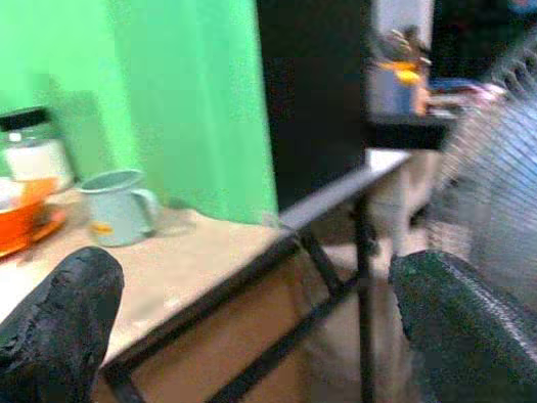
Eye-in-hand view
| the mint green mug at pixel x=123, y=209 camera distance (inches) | 20.1 |
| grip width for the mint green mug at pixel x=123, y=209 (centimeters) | 8.4 |
